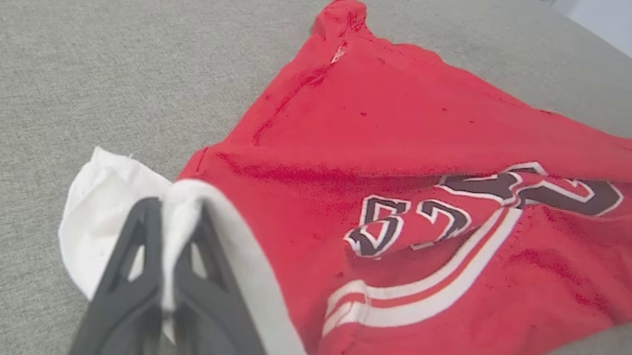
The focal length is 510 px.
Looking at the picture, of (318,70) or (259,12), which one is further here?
(259,12)

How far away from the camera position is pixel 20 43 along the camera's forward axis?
29.3 cm

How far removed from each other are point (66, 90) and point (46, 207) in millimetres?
90

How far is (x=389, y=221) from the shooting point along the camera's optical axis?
0.27 metres

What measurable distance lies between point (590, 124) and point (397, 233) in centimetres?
26.3

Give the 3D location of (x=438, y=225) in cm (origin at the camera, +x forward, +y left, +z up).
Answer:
(28.1, -6.0, -2.4)

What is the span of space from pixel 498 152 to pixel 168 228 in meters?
0.28

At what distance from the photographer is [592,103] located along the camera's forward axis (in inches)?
19.30

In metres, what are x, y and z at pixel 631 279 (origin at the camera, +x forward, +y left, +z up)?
(0.306, -0.161, -0.053)

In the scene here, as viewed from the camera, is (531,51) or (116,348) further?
(531,51)

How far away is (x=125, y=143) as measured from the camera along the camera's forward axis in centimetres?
26.2

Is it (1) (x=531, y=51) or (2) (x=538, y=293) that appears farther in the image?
(1) (x=531, y=51)

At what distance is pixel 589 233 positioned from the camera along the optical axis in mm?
315

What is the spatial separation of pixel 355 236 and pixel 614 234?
0.15 meters

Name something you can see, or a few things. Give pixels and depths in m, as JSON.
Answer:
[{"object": "garment", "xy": [410, 118], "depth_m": 0.357}]

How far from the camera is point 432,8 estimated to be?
0.54 metres

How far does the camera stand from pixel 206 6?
403mm

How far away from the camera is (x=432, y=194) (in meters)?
0.30
